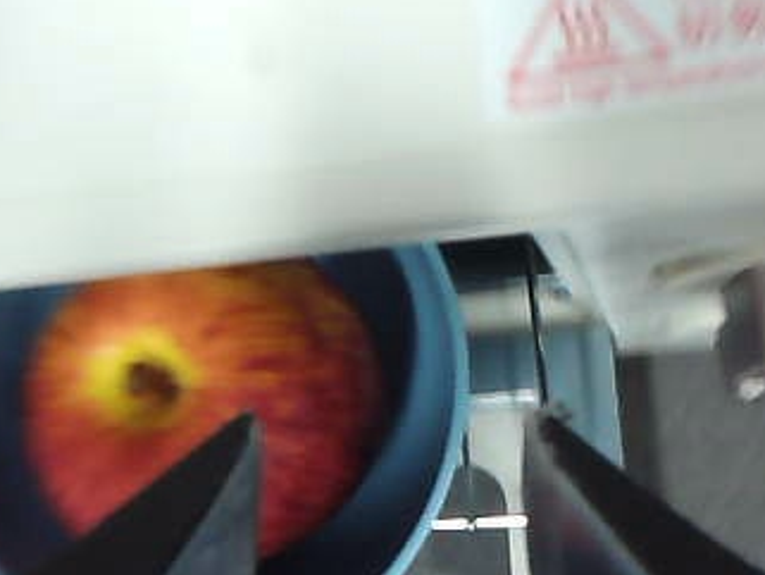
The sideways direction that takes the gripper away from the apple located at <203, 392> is right.
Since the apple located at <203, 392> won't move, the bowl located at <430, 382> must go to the left in the image to meet it.
